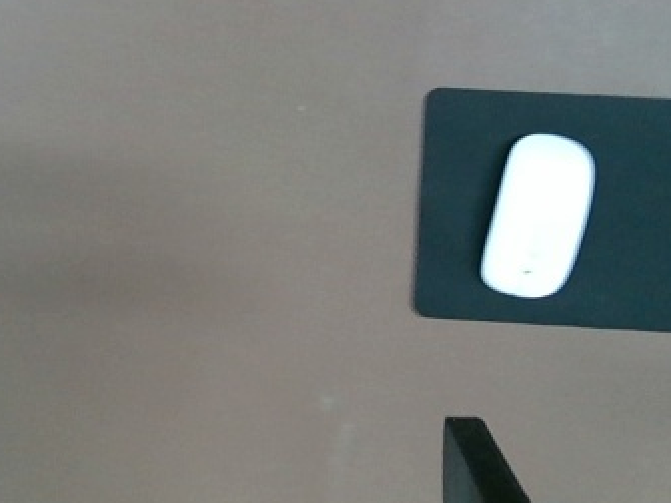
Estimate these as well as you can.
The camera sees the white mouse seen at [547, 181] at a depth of 51.9 centimeters.
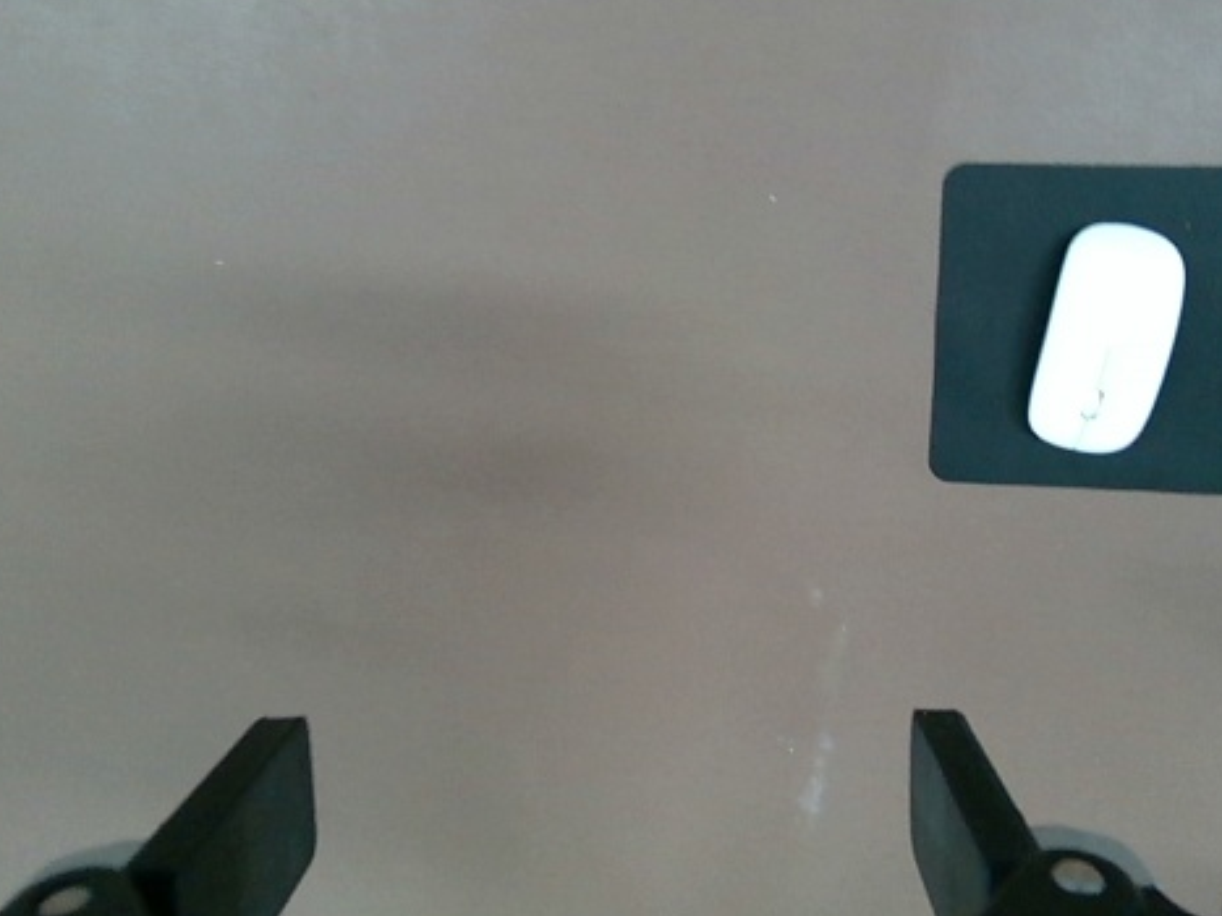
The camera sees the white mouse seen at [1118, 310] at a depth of 48.1 centimeters.
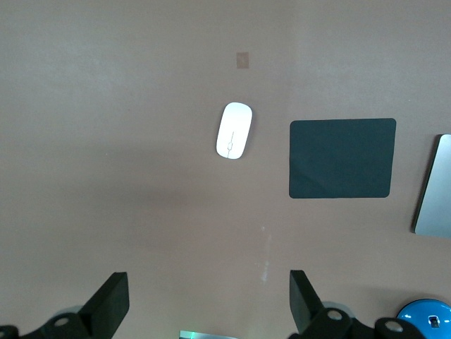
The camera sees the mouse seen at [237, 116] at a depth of 54.4 centimeters.
